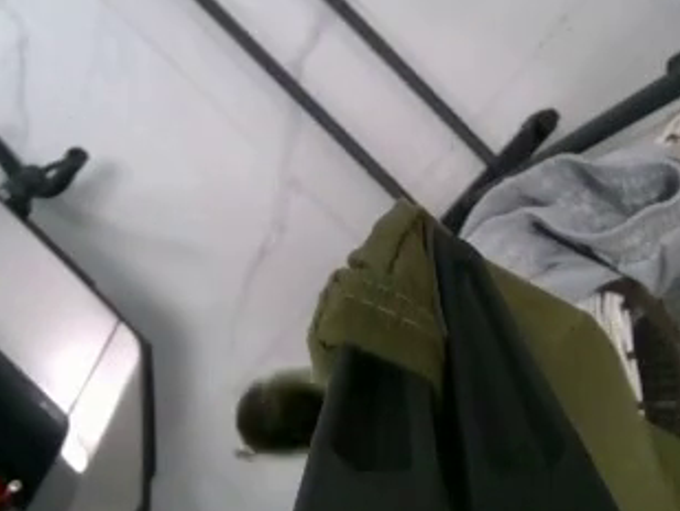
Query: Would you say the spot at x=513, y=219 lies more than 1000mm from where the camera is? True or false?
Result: false
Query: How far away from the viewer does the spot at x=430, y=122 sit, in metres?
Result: 1.041
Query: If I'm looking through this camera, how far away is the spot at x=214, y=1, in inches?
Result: 39.1
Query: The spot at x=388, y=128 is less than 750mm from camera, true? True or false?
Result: false
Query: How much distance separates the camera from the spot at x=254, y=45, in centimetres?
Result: 99.6
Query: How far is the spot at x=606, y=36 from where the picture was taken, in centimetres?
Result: 116.2
